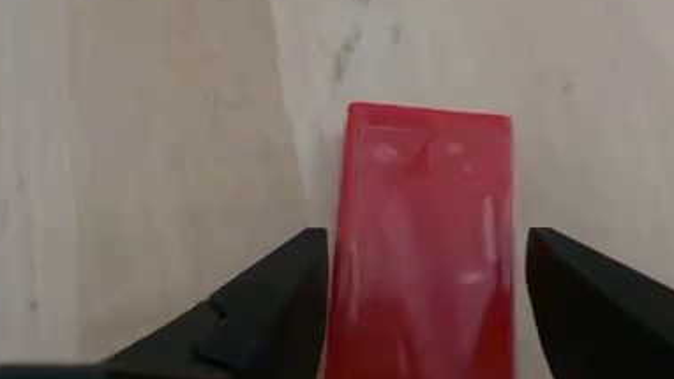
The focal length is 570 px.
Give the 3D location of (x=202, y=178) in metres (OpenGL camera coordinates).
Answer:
(-0.028, 0.002, -0.124)

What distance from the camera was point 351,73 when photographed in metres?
0.13

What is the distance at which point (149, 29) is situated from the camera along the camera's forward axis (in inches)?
5.26

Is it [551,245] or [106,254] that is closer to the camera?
[551,245]

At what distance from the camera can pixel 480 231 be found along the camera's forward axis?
10.8 cm

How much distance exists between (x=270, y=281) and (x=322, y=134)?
0.05 m

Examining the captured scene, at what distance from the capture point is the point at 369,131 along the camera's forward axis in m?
0.11

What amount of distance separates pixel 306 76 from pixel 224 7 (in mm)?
27

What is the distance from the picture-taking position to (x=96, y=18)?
0.13m

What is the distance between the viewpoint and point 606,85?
0.445 feet

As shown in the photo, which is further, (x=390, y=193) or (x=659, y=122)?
(x=659, y=122)

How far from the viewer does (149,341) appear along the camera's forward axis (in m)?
0.07

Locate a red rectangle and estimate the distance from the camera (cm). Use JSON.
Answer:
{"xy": [426, 168], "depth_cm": 11.2}

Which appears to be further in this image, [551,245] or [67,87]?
[67,87]

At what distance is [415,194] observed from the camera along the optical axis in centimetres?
11.0

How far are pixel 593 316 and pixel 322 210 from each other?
61mm

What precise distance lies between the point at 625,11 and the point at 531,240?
8.0cm

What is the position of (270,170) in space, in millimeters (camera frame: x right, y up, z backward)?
(-14, 4, -125)
